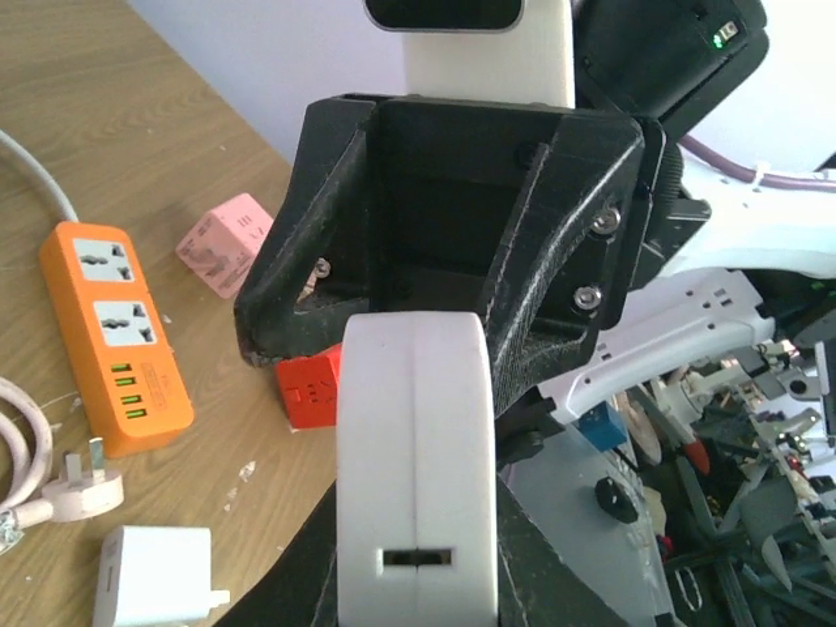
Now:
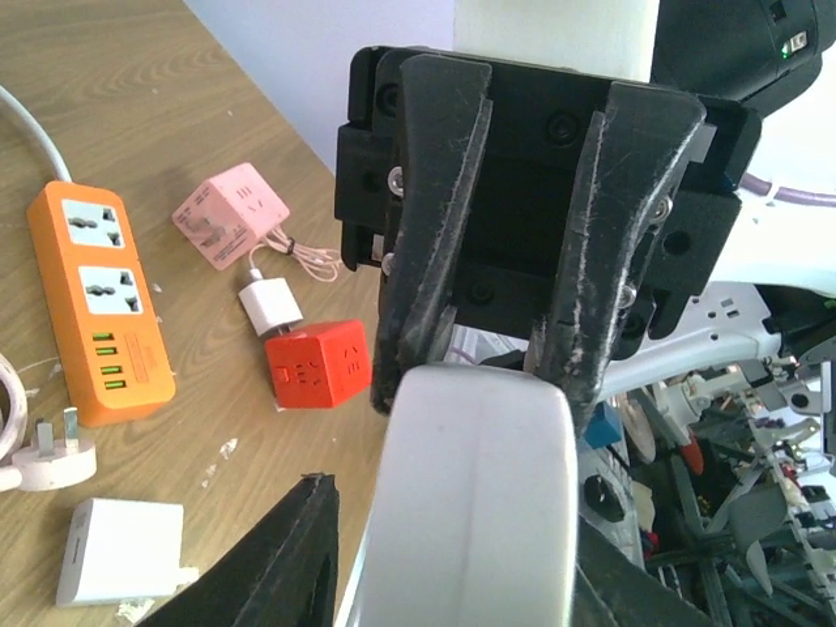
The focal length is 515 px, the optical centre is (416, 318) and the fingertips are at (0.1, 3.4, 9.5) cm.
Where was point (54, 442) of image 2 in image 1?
[82, 472]
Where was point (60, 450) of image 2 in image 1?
[88, 480]
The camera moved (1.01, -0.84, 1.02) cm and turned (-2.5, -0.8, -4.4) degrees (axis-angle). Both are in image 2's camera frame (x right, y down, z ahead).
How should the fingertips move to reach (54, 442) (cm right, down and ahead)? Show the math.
Match in image 1: (82, 472)
Lens distortion: small
With the camera's turn undone = (82, 472) rotated by (2.5, 0.8, 4.4) degrees = (86, 421)
Shift in x = 86 - 54 = 32 px
Pixels from centre = 86 - 416 = -330 px
Depth = (focal length · move right - pixels from centre · move ahead) / shift = (515 · 1.01 - (-330) · 1.02) / 32 = (520.15 - (-336.6)) / 32 = 856.75 / 32 = 26.8 cm
Right of the camera ≈ -19.1 cm
Down from the camera ≈ 6.5 cm
From the fingertips = (right, down, depth) - fingertips = (-19.1, 6.5, 26.8) - (0.1, 3.4, 9.5) = (-19.2, 3.1, 17.3) cm
Would the fingertips close on that exact spot? no
